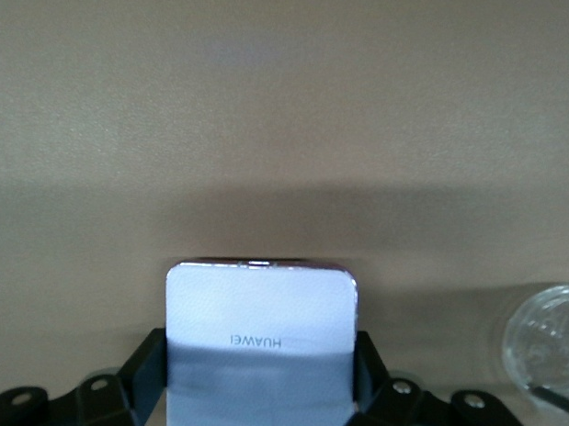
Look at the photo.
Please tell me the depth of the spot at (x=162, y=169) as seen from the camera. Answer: ~14.9 centimeters
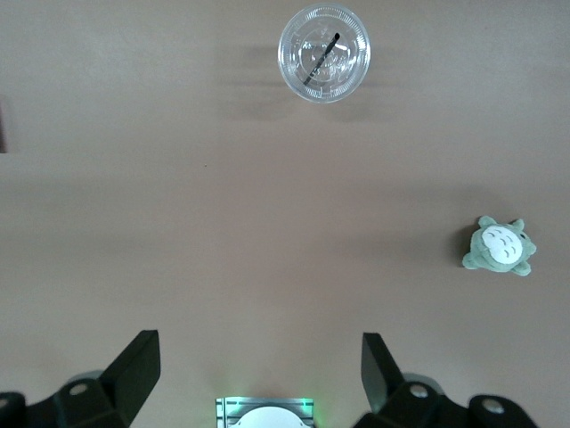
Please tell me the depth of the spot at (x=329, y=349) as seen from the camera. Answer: ~64.1 centimeters
